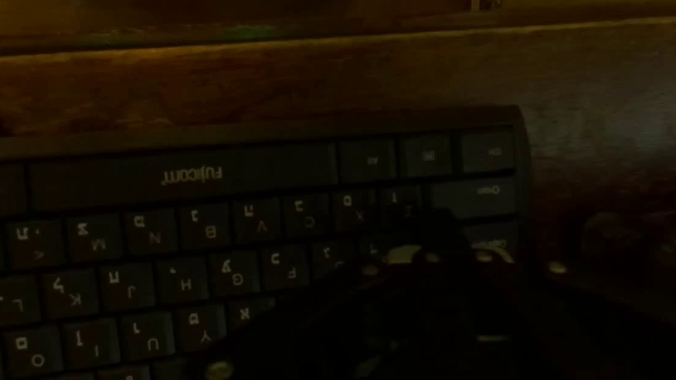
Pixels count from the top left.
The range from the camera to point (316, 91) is 188 mm.
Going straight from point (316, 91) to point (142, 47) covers 70 mm.
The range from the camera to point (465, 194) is 186 mm.
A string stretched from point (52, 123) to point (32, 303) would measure 68 mm.
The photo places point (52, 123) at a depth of 177 mm.
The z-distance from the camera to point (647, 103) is 210 mm.
